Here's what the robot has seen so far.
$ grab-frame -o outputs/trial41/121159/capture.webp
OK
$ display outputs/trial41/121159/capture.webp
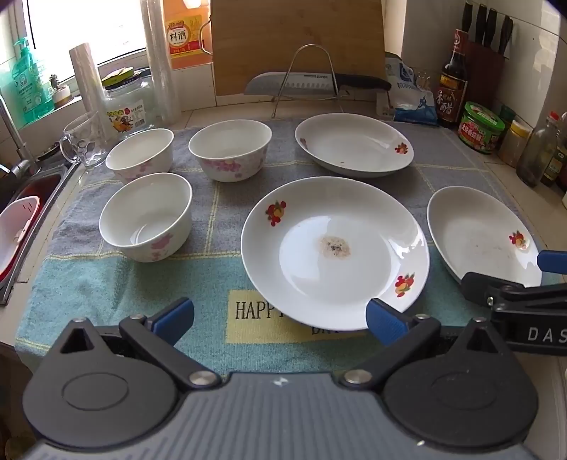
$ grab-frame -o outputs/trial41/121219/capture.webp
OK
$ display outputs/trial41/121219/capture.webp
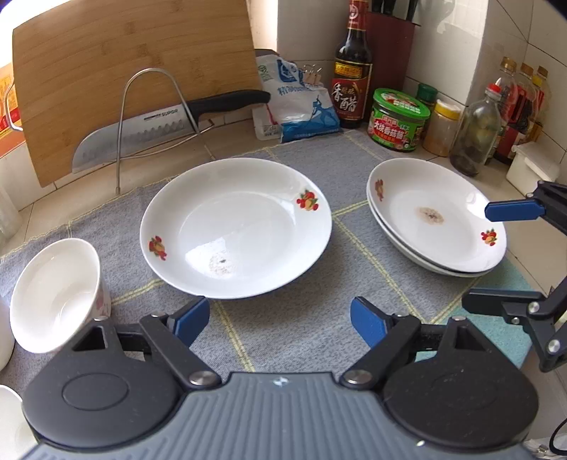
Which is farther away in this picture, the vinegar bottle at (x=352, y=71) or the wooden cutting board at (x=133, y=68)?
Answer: The vinegar bottle
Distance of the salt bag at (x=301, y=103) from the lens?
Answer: 37.5 cm
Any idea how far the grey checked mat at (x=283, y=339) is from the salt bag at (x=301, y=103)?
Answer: 34.3 cm
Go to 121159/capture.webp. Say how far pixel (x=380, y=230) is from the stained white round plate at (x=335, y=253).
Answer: 6.0 cm
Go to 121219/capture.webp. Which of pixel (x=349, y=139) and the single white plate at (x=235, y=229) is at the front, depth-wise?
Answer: The single white plate at (x=235, y=229)
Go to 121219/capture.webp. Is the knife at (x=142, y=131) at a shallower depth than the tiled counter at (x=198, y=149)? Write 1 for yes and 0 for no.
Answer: 1
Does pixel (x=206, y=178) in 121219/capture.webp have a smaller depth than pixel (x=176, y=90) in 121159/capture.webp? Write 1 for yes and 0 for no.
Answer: 1
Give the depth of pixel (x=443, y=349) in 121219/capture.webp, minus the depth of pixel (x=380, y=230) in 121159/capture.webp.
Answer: -21.1 cm
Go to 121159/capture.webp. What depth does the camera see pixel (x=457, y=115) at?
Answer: 45.7 cm
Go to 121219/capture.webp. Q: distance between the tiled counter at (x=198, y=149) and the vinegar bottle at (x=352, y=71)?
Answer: 28.1 cm
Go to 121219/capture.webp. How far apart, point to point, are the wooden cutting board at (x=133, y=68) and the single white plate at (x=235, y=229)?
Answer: 25.8 cm
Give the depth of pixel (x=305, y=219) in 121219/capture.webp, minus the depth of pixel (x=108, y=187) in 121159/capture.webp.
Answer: -9.6 cm
